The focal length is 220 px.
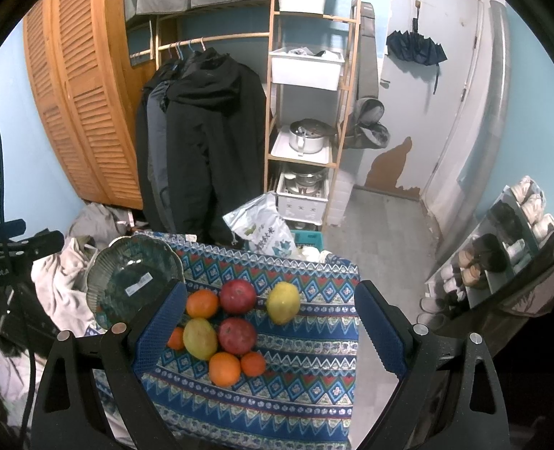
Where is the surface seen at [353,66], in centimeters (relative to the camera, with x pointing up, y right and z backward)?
(53.0, 26.1, -57.5)

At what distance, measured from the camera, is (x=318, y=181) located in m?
1.016

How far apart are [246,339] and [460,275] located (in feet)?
4.130

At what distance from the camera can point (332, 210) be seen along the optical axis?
57.25 inches

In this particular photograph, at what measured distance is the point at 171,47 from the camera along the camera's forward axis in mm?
596

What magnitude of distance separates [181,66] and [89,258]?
3.057 ft

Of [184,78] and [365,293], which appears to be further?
[184,78]

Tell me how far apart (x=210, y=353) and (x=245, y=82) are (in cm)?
92.1

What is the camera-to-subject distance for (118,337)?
0.060 m

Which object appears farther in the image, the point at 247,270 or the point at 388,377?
the point at 388,377

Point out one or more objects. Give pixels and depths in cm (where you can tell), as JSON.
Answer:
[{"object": "shoe rack", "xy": [497, 256]}, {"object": "yellow-green fruit", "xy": [200, 338], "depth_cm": 33.1}, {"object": "wooden shelf rack", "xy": [302, 160], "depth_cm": 86.9}, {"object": "lemon", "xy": [283, 307], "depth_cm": 38.4}]

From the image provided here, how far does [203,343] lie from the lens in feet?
1.081

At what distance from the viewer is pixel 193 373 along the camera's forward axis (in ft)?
1.081

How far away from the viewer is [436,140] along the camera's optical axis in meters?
1.322

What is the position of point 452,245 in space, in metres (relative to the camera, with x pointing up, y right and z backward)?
(-0.145, 1.249, -1.214)

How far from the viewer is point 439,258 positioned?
4.353 feet

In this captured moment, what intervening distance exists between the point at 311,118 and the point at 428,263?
4.259 ft

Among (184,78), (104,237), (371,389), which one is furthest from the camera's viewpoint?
(104,237)
